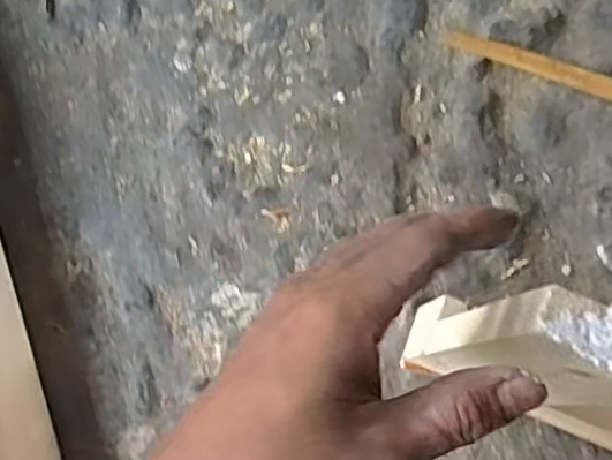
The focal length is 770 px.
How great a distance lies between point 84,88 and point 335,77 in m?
0.176

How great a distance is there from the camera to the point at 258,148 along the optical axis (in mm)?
520

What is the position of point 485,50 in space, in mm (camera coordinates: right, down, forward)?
(127, -129, 556)

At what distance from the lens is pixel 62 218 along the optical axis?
49.7 cm

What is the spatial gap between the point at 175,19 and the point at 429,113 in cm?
19.2

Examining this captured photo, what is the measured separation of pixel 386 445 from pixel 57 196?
12.54 inches

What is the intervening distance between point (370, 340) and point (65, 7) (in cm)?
38.2

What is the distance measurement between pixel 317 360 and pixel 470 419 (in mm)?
55

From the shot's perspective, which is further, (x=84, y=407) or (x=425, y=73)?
(x=425, y=73)

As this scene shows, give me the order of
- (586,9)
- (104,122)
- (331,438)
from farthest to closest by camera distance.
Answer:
(586,9) → (104,122) → (331,438)

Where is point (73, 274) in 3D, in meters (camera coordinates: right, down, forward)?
(-0.149, 0.029, 0.487)

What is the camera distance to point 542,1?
0.572 metres

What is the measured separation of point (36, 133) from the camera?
51.2 centimetres

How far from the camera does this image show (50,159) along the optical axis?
508 mm

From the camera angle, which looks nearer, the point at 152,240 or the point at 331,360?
the point at 331,360

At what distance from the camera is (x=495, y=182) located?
1.752 ft

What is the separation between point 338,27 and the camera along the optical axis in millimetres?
549

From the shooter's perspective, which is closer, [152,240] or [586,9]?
[152,240]

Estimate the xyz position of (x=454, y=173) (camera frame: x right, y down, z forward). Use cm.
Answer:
(9.9, -3.9, 53.1)

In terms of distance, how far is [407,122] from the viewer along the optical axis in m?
0.538

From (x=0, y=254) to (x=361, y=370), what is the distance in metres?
0.285

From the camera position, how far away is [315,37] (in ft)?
1.786

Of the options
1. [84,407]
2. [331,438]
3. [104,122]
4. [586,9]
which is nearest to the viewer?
[331,438]
